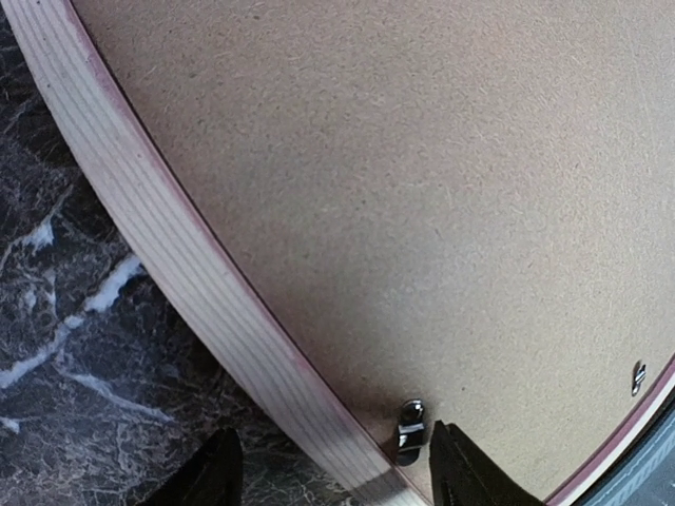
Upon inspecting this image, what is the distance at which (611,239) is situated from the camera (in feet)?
0.34

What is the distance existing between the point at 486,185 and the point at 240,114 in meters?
0.06

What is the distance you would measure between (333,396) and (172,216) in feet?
0.20

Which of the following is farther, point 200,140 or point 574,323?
point 574,323

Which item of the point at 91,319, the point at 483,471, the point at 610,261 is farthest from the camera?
the point at 610,261

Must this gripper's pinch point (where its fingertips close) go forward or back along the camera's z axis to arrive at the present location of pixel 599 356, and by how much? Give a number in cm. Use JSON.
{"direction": "forward", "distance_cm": 2.1}

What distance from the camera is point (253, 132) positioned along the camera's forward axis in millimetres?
76

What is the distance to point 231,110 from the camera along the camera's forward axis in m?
0.07

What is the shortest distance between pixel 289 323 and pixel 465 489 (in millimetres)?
56

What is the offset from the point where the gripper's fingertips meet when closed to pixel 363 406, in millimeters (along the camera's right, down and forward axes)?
(7, -12, 2)

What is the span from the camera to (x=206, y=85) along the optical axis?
0.233ft

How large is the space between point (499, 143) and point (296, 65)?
56 millimetres

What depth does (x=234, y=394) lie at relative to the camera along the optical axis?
3.77 inches

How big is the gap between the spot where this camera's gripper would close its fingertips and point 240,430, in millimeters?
29

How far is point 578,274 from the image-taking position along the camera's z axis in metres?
0.10

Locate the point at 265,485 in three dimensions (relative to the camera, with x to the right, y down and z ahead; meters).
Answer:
(-0.021, 0.078, 0.104)

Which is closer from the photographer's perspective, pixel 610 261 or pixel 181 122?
pixel 181 122

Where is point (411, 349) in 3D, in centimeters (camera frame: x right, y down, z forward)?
(2.2, 2.5, 9.3)

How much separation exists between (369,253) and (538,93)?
0.230ft

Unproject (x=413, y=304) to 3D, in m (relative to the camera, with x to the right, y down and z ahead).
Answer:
(0.022, 0.013, 0.091)

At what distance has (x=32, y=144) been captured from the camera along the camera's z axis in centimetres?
7.2

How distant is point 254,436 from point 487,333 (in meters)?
0.08

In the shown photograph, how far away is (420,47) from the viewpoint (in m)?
0.08

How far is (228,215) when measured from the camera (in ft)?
0.26

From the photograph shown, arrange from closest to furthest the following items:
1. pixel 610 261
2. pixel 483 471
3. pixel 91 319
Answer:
pixel 483 471
pixel 91 319
pixel 610 261

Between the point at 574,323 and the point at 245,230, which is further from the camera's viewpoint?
the point at 574,323

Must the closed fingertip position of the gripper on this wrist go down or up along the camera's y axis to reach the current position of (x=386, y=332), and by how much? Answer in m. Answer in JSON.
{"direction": "up", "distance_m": 0.034}
